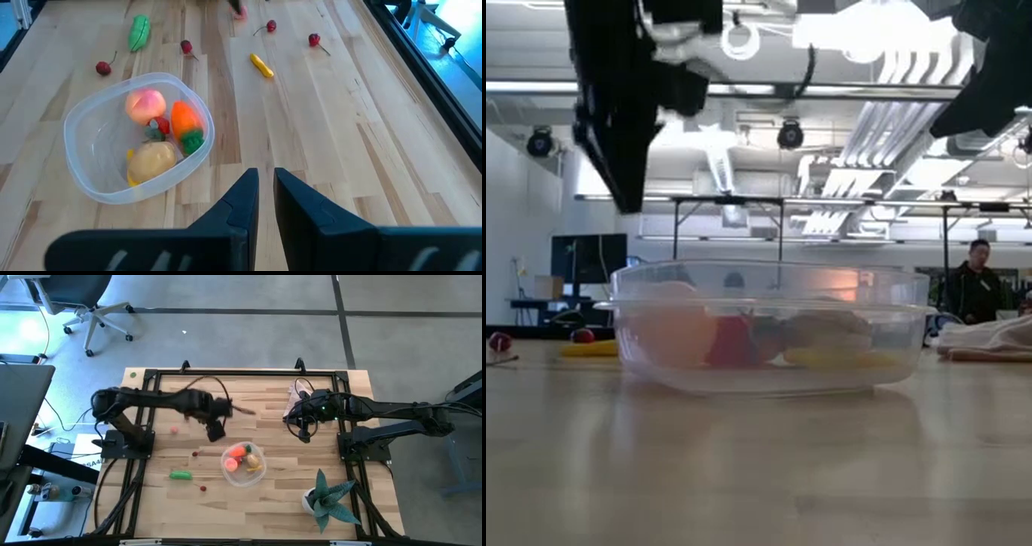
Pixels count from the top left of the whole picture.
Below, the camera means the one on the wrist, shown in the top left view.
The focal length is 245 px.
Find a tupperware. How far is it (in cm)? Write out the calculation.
Pixel: (136, 135)
Edge pixels: (68, 167), (208, 110)
Span in the image = √((208 − 68)² + (167 − 110)²) = 151 px
Actual span ≈ 20.0 cm
Depth = focal length × actual span ÷ span in the image = 245 × 20.0 ÷ 151 = 32.5 cm
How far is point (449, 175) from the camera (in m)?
0.326
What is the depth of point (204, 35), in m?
0.487
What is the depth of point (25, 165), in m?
0.327
